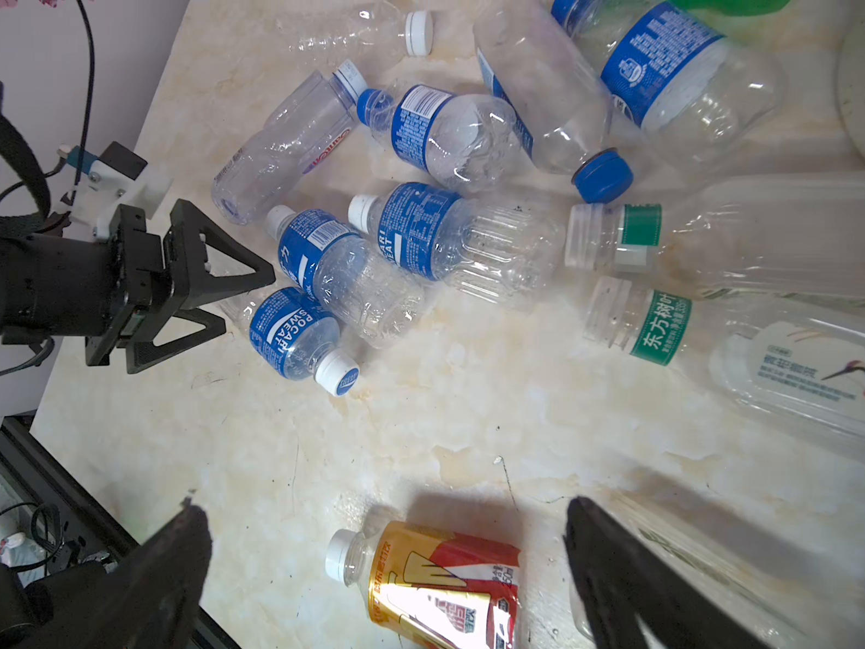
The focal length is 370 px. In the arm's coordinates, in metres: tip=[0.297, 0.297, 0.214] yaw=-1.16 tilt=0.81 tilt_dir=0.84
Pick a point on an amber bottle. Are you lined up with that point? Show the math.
Amber bottle: pixel (445, 583)
Going straight down, the gripper lands at: (491, 449)
Gap right in the picture ≈ -0.025 m
Gap up in the picture ≈ -0.068 m
Picture right, in the arm's axes = (cos(yaw), sin(yaw)) = (cos(-1.16), sin(-1.16)) = (0.399, -0.917)
Picture up, in the arm's axes = (-sin(yaw), cos(yaw)) = (0.917, 0.399)
Move = gap right · picture right + gap up · picture up = -0.025 · (0.399, -0.917) + (-0.068) · (0.917, 0.399) = (-0.072, -0.004) m
New position = tip + move = (0.297, 0.297) + (-0.072, -0.004) = (0.225, 0.293) m
Distance to move = √((-0.072)² + (-0.004)²) = 0.072 m
Lined up (within 0.02 m)? 0.072 ≥ 0.02, so no
